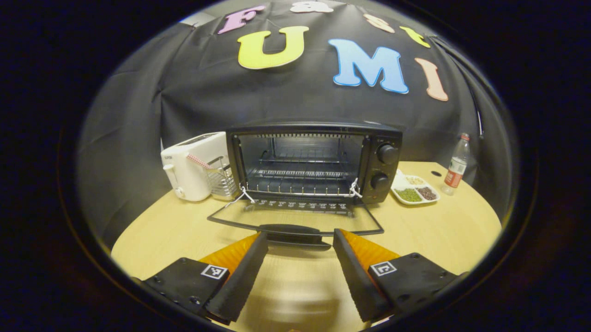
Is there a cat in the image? No, there is no cat in the image.
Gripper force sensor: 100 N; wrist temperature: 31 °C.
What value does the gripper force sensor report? The gripper force sensor reports 100 N.
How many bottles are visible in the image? There is one bottle visible.
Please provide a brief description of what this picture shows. The picture shows a two-fingered gripper in front of an open black toaster oven on a wooden table, with a white toaster to the left and a divided white food tray and a bottle to the right.
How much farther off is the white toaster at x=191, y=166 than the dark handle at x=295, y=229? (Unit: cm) Around 11.7 centimeters, I think.
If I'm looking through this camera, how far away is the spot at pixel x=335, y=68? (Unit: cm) About 44.5 centimeters.
